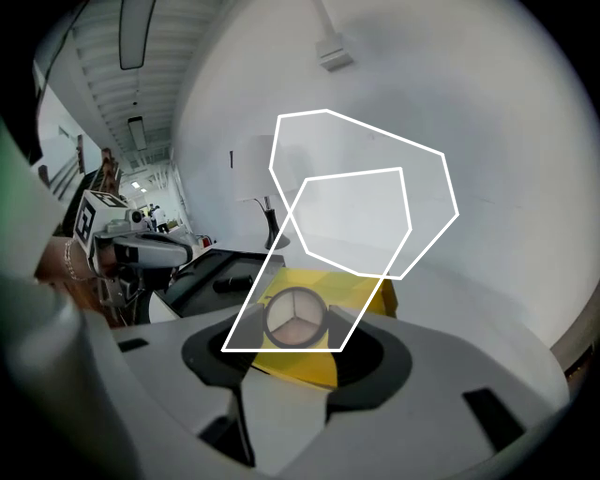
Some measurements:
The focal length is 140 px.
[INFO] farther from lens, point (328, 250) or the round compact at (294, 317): point (328, 250)
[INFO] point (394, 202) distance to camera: 33 centimeters
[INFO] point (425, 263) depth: 30 centimeters
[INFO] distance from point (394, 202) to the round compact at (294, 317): 38 centimeters
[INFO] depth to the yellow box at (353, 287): 27 centimeters
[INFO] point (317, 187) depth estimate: 47 centimeters
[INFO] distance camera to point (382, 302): 23 centimeters
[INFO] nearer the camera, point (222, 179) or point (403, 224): point (403, 224)
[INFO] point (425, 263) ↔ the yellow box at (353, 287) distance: 23 centimeters
